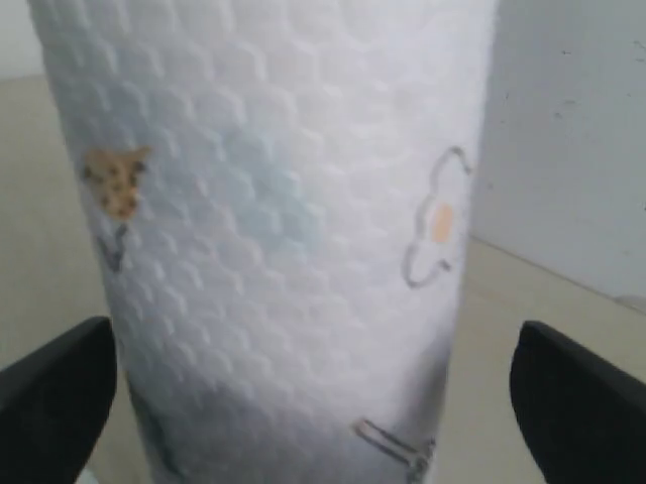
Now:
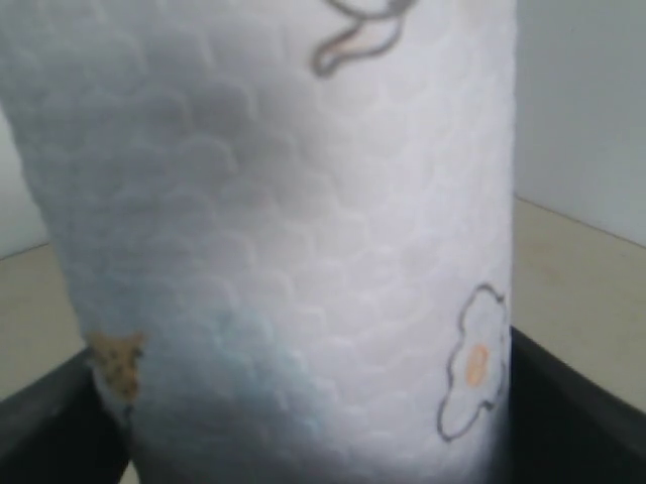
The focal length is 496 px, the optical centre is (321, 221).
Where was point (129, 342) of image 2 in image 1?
moved
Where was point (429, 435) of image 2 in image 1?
moved
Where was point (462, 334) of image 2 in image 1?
moved
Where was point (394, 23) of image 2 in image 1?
out of view
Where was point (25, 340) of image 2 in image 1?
out of view
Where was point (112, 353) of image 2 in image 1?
moved
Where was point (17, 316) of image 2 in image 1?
out of view
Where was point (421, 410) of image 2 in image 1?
moved
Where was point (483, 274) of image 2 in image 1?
moved
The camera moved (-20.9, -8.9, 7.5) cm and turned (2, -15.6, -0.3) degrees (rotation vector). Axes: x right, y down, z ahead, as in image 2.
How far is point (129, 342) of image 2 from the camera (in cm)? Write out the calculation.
In image 1: it moved, so can't triangulate
Depth by eye: about 6.5 cm
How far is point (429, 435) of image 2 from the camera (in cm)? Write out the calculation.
In image 1: it moved, so can't triangulate
Depth by eye: about 6.9 cm
